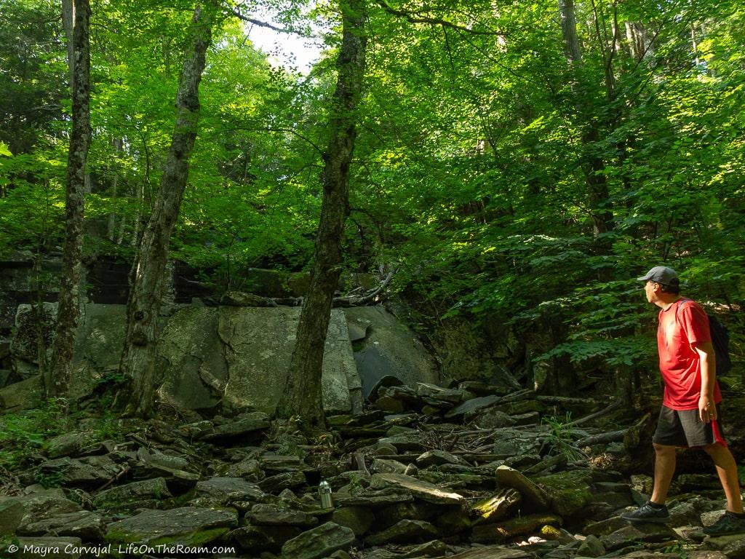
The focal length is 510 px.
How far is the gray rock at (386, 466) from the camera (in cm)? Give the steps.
Endpoints: (370, 466), (406, 467)
True span ≈ 37.1 cm
Span in the image = sqrt((406 - 370)^2 + (467 - 466)^2) = 36 px
Distance from the camera = focal length * true span / span in the image = 510 * 37.1 / 36 = 525.6 cm
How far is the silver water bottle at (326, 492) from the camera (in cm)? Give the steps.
Endpoints: (323, 480), (326, 509)
True span ≈ 24.9 cm
Span in the image = sqrt((326 - 323)^2 + (509 - 480)^2) = 29 px
Distance from the camera = focal length * true span / span in the image = 510 * 24.9 / 29 = 437.9 cm
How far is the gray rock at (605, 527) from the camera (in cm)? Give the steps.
Endpoints: (583, 534), (625, 521)
True span ≈ 34.6 cm
Span in the image = sqrt((625 - 583)^2 + (534 - 521)^2) = 44 px
Distance from the camera = focal length * true span / span in the image = 510 * 34.6 / 44 = 401.0 cm
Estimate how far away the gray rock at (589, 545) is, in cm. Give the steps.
Endpoints: (577, 551), (605, 551)
True span ≈ 18.9 cm
Span in the image = 605 - 577 = 28 px
Distance from the camera = focal length * true span / span in the image = 510 * 18.9 / 28 = 344.2 cm
